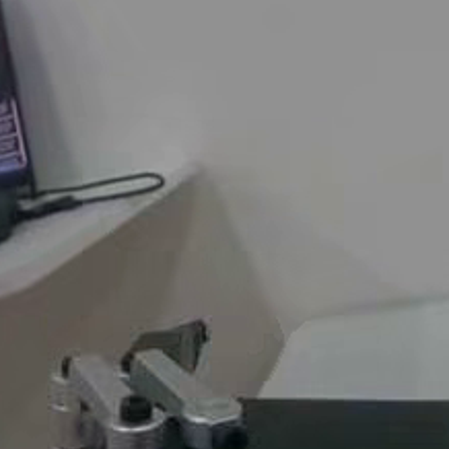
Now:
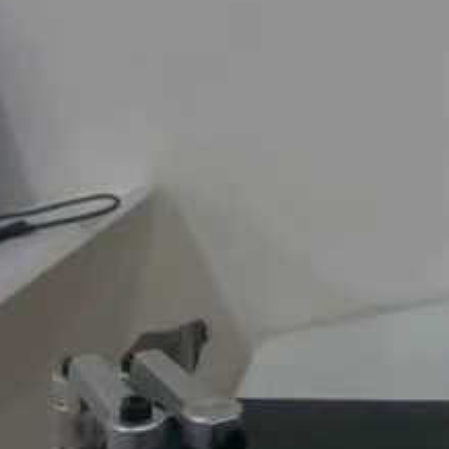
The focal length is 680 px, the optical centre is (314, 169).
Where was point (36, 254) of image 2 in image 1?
[82, 228]
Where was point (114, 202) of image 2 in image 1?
[158, 181]
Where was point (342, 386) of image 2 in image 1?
[375, 372]
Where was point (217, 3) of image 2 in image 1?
out of view
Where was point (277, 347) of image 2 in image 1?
[309, 334]
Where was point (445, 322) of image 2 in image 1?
out of view
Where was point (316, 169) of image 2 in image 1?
[356, 156]
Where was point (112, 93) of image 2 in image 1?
[158, 74]
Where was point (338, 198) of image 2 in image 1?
[377, 186]
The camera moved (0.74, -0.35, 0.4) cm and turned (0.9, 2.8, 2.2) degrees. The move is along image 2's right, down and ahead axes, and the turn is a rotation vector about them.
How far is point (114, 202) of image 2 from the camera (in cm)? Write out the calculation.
In image 1: (158, 181)
Lens distortion: small
Without the rotation = (158, 181) rotated by (-0.9, -2.8, -2.2) degrees = (123, 199)
Shift in x = 123 - 114 = 9 px, too small to triangulate
Estimated depth ≈ 59.4 cm
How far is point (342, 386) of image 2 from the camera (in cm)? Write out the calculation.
In image 1: (375, 372)
Lens distortion: small
Without the rotation = (375, 372) rotated by (-0.9, -2.8, -2.2) degrees = (350, 381)
Shift in x = 350 - 342 = 8 px, too small to triangulate
Estimated depth ≈ 60.7 cm
